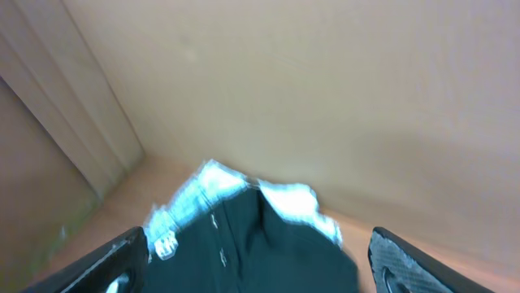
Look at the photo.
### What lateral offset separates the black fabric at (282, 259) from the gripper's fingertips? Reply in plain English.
2.3 cm right, roughly.

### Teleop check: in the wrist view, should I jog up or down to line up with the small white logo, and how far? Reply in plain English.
Go 15.8 cm down.

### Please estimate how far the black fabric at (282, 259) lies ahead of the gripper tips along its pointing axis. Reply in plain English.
About 11.9 cm along the axis.

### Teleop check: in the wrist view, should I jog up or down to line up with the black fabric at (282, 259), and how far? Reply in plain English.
Offset is 14.7 cm down.

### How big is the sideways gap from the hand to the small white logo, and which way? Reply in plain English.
For the small white logo: 10.6 cm left.

